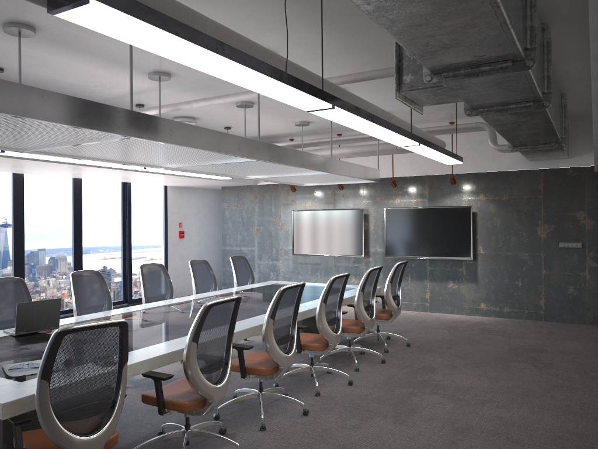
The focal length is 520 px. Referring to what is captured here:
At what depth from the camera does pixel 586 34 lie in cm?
469

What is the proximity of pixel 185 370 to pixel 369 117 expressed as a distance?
2.35 meters

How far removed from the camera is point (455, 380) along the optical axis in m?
5.45

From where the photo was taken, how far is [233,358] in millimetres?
6423

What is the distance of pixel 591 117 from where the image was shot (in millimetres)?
8270

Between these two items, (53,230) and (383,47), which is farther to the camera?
(53,230)

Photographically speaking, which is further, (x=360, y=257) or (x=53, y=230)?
(x=360, y=257)

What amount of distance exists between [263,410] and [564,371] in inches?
136

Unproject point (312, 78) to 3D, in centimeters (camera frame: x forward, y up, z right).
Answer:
(424, 119, 11)

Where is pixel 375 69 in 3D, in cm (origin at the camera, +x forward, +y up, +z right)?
(521, 155, 77)

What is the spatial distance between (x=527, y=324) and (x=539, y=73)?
215 inches

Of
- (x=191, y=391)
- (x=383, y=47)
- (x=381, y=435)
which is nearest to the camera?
(x=191, y=391)

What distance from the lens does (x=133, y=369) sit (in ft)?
11.2

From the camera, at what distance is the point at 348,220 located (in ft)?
33.7

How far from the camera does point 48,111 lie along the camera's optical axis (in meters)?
3.15

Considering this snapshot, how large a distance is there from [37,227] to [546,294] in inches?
346

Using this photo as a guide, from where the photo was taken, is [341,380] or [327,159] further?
[327,159]

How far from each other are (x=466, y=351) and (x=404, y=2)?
5297 millimetres

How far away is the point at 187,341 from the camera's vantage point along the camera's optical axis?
3.45 metres

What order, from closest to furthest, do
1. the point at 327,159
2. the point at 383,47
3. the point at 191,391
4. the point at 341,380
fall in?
1. the point at 191,391
2. the point at 383,47
3. the point at 341,380
4. the point at 327,159

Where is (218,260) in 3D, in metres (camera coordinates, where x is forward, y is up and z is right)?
(13.24, -0.92, -2.05)

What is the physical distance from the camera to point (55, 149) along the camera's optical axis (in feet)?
14.4

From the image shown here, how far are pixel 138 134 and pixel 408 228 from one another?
6.73m
